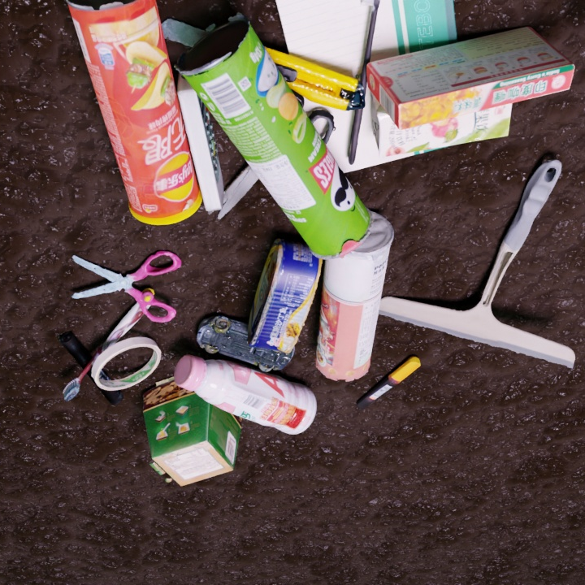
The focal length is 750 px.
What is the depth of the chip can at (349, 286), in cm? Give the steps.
Opposite edges: (370, 211), (338, 380)
Real span across the line of sight: about 19.7 cm
Apparent span = sqrt((370 - 338)^2 + (380 - 211)^2) = 172 px
Distance from the camera = focal length * real span / apparent span = 750 * 19.7 / 172 = 85.9 cm
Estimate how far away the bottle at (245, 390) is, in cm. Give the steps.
Opposite edges: (174, 369), (315, 416)
Real span across the line of sight: about 18.6 cm
Apparent span = sqrt((315 - 174)^2 + (416 - 369)^2) = 149 px
Distance from the camera = focal length * real span / apparent span = 750 * 18.6 / 149 = 93.6 cm
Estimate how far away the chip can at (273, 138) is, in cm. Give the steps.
Opposite edges: (206, 32), (362, 243)
Real span across the line of sight: about 23.3 cm
Apparent span = sqrt((362 - 206)^2 + (243 - 32)^2) = 262 px
Distance from the camera = focal length * real span / apparent span = 750 * 23.3 / 262 = 66.7 cm
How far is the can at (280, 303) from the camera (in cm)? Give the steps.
Opposite edges: (302, 243), (266, 349)
Real span across the line of sight: about 12.5 cm
Apparent span = sqrt((302 - 266)^2 + (349 - 243)^2) = 112 px
Distance from the camera = focal length * real span / apparent span = 750 * 12.5 / 112 = 83.7 cm
